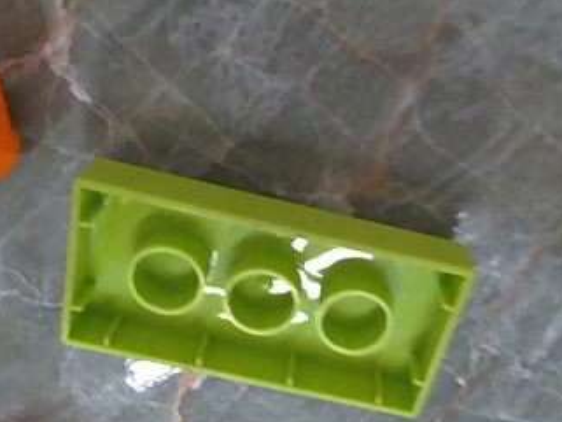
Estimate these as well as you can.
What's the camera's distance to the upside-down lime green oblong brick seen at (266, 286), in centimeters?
approximately 12 centimeters
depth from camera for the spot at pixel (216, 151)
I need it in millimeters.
approximately 116 millimeters
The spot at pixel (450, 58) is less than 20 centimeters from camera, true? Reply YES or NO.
YES
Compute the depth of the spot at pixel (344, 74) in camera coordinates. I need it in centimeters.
approximately 11 centimeters
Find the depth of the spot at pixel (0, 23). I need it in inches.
approximately 4 inches
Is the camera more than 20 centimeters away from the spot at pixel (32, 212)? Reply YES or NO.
NO
